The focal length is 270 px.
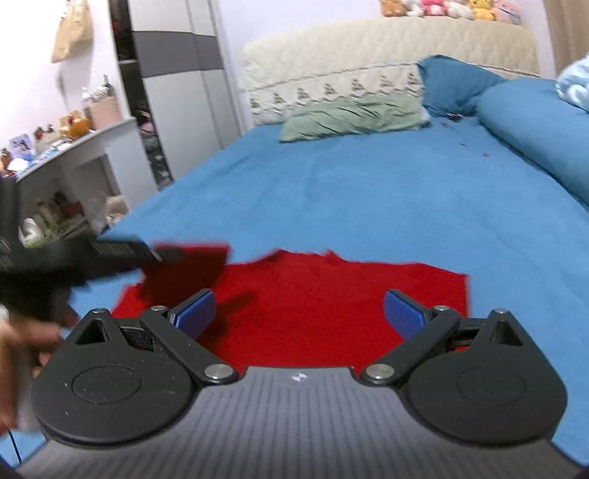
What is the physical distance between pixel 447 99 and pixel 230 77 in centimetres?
131.7

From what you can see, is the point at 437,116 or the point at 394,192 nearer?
the point at 394,192

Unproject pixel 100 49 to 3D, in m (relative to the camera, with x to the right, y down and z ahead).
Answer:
(-0.840, -0.793, 0.731)

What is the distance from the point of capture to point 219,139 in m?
1.505

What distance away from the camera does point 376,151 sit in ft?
2.564

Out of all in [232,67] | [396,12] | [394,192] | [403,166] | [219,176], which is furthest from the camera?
[232,67]

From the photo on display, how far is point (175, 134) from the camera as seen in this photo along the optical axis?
116.3 centimetres

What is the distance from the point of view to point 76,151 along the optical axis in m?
0.781

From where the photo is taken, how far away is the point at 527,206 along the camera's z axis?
358 mm

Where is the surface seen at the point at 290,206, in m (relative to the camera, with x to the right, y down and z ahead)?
(-0.012, -0.058, 0.568)

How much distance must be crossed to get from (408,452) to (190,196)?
0.815 m

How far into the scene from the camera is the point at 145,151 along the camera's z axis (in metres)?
1.001

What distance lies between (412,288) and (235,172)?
71.5 cm

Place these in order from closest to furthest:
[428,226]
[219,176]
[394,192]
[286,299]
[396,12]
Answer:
[286,299]
[428,226]
[394,192]
[219,176]
[396,12]

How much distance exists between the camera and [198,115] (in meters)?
1.313

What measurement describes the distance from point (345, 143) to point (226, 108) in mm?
987

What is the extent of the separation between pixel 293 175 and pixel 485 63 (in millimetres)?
1211

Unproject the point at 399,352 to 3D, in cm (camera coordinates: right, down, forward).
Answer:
(2.8, 3.2, 6.5)

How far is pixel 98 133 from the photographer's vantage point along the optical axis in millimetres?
712

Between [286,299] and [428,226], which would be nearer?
[286,299]

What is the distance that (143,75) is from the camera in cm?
91.5

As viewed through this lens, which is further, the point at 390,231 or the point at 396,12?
the point at 396,12

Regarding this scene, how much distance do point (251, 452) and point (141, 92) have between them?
129.5cm
